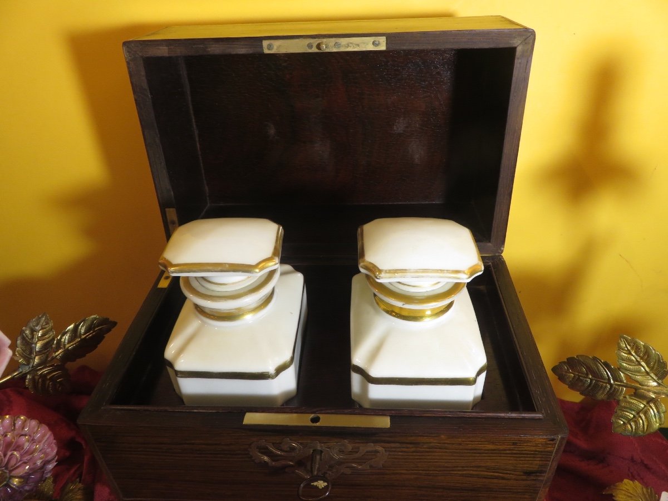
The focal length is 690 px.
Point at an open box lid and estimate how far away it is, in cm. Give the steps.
Position in the image: (334, 123)
Endpoints: (140, 120), (521, 123)
Apparent span = √((521 − 140)² + (123 − 120)²) = 381 px
True span ≈ 23.1 cm
Distance = focal length × true span / apparent span = 690 × 23.1 / 381 = 41.8 cm
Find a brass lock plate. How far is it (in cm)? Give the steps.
Position in the image: (324, 44)
Endpoints: (261, 46), (386, 43)
Apparent span = √((386 − 261)² + (46 − 43)²) = 125 px
True span ≈ 6.1 cm
Distance = focal length × true span / apparent span = 690 × 6.1 / 125 = 33.7 cm
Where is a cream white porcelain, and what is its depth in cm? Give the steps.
Position in the image: (415, 317)
Endpoints: (413, 217), (418, 407)
Apparent span = √((418 − 413)² + (407 − 217)²) = 190 px
True span ≈ 9.2 cm
Distance = focal length × true span / apparent span = 690 × 9.2 / 190 = 33.4 cm
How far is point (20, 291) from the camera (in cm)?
54.0
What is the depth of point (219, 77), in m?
0.414
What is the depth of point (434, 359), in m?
0.331
